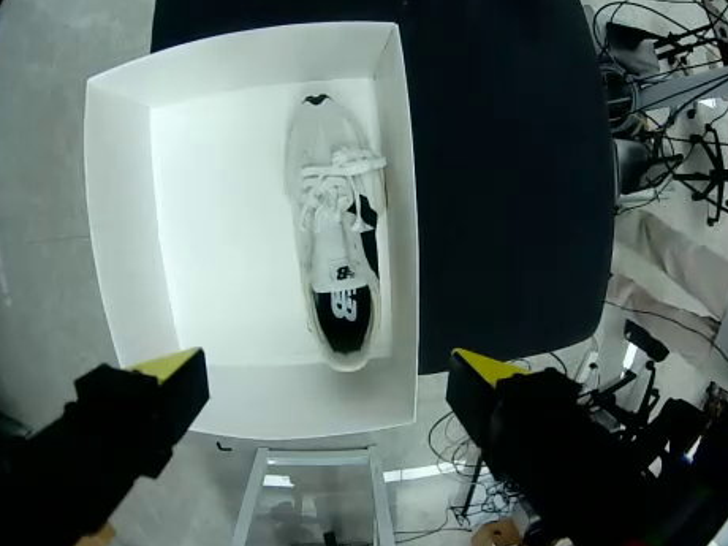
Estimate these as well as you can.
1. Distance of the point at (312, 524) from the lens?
Estimated at 107.5 centimeters.
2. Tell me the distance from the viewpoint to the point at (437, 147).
The depth is 38.9 centimeters.
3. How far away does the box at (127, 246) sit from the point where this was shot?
Looks like 30.1 centimeters.
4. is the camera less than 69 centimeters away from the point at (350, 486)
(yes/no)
no
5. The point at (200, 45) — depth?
Close to 21.1 centimeters.
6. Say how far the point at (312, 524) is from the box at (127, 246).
The distance is about 132.5 centimeters.
